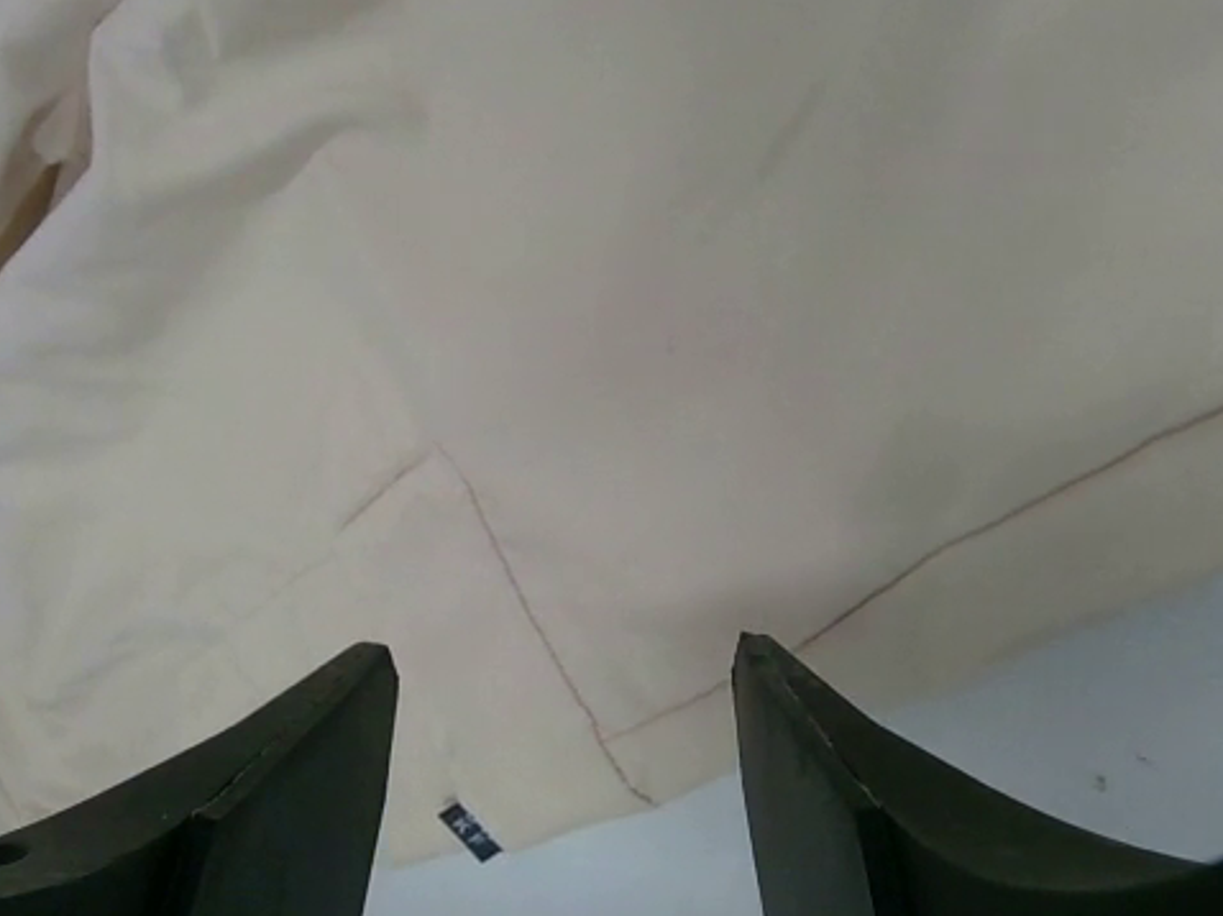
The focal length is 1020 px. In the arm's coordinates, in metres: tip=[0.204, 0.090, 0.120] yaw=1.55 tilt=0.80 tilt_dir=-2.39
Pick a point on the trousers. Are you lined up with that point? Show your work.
Trousers: at (671, 241)
Going straight down, the gripper lands at: (833, 497)
Offset right in the picture ≈ -0.040 m
Offset up in the picture ≈ 0.053 m
Picture right, in the arm's axes = (cos(yaw), sin(yaw)) = (cos(1.55), sin(1.55)) = (0.021, 1.000)
Picture up, in the arm's axes = (-sin(yaw), cos(yaw)) = (-1.000, 0.021)
Move = offset right · picture right + offset up · picture up = -0.040 · (0.021, 1.000) + 0.053 · (-1.000, 0.021) = (-0.054, -0.039) m
New position = tip + move = (0.204, 0.090) + (-0.054, -0.039) = (0.150, 0.051) m
Length of the move = √((-0.054)² + (-0.039)²) = 0.067 m
Lined up (within 0.02 m)? 0.067 ≥ 0.02, so no
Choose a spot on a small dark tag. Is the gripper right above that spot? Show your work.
Small dark tag: at (466, 832)
Going straight down, the gripper lands at: (833, 497)
Offset right in the picture ≈ -0.122 m
Offset up in the picture ≈ -0.140 m
Picture right, in the arm's axes = (cos(yaw), sin(yaw)) = (cos(1.55), sin(1.55)) = (0.021, 1.000)
Picture up, in the arm's axes = (-sin(yaw), cos(yaw)) = (-1.000, 0.021)
Move = offset right · picture right + offset up · picture up = -0.122 · (0.021, 1.000) + (-0.140) · (-1.000, 0.021) = (0.137, -0.125) m
New position = tip + move = (0.204, 0.090) + (0.137, -0.125) = (0.341, -0.035) m
Length of the move = √(0.137² + (-0.125)²) = 0.185 m
Lined up (within 0.02 m)? 0.185 ≥ 0.02, so no
